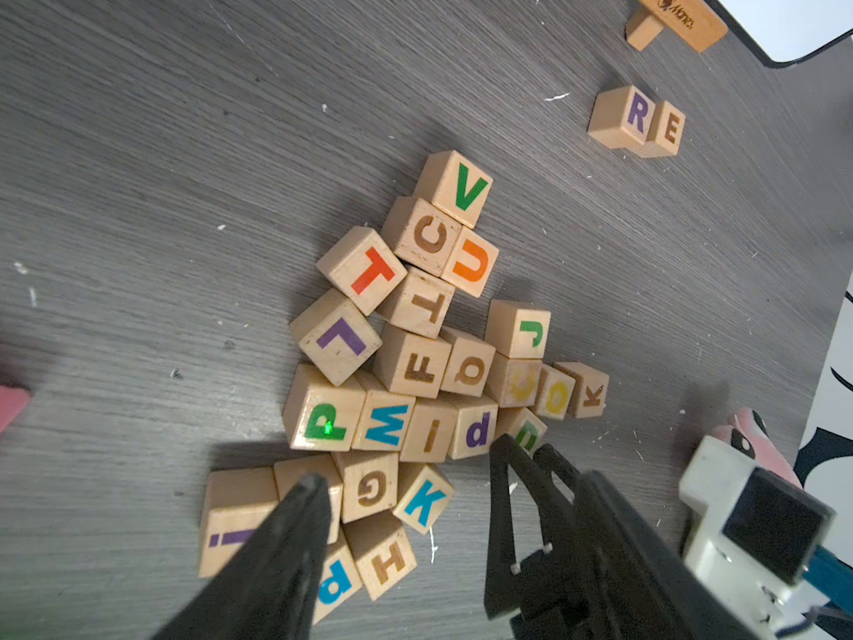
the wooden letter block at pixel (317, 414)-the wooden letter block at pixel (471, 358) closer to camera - The wooden letter block at pixel (317, 414).
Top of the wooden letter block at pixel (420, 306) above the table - 1.2 inches.
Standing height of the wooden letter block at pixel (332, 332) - 1.2 inches.
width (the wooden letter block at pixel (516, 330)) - 1.5 inches.
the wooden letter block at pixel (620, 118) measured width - 1.7 inches.
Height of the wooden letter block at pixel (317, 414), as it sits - 1.2 inches.
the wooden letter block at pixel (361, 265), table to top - 1.2 inches.
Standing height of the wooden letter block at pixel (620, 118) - 1.0 inches.
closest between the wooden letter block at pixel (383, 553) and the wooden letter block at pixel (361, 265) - The wooden letter block at pixel (361, 265).
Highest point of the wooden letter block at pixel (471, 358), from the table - 1.2 inches.
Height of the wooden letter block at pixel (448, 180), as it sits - 1.2 inches.
